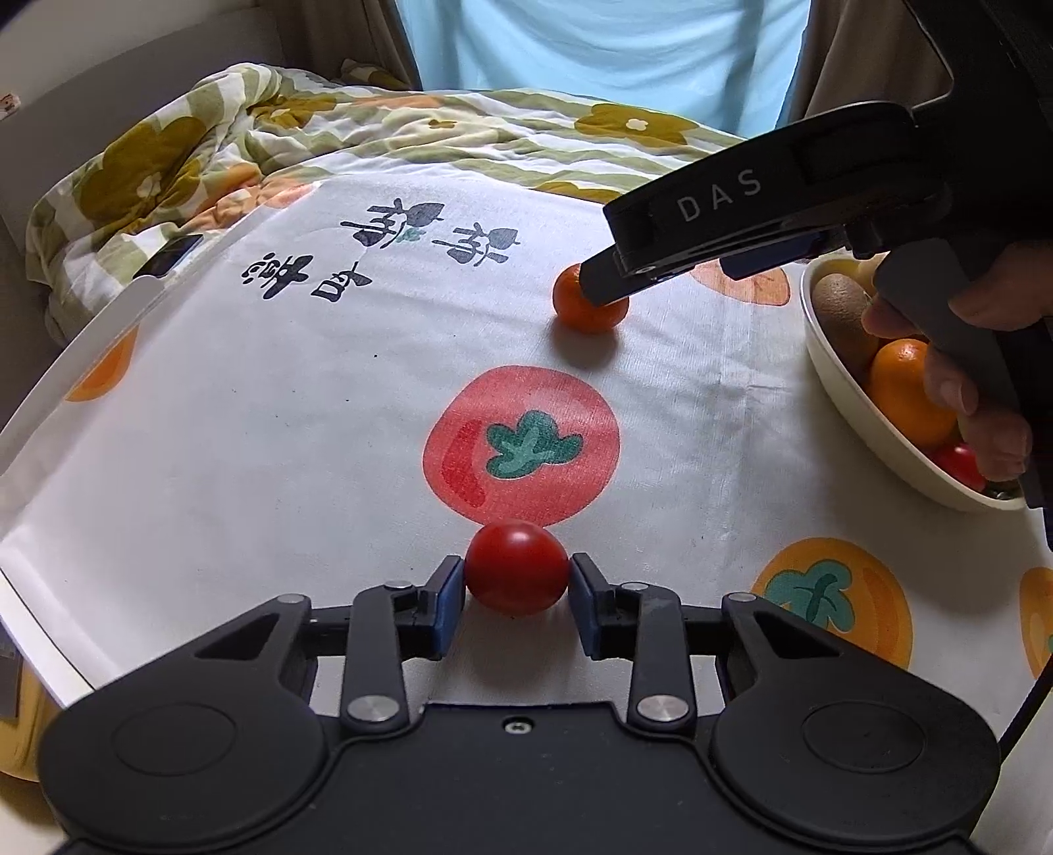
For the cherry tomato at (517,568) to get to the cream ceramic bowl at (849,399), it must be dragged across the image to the right.
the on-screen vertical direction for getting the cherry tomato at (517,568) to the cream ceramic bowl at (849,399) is up
